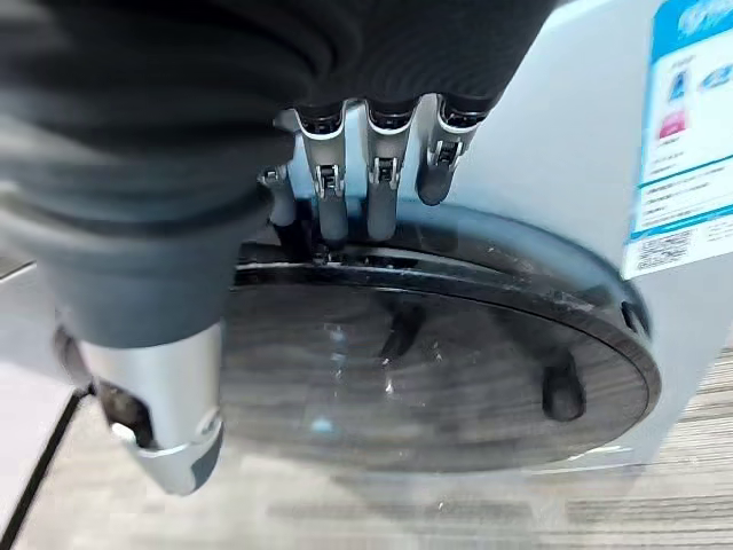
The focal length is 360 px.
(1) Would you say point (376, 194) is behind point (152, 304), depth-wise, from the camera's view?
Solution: Yes
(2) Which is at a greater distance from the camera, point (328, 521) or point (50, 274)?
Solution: Point (328, 521)
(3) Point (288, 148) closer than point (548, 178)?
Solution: Yes
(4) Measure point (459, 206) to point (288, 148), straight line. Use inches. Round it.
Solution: Roughly 5 inches
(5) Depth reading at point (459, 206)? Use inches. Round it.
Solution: Roughly 7 inches
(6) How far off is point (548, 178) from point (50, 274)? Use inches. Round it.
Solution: Roughly 7 inches
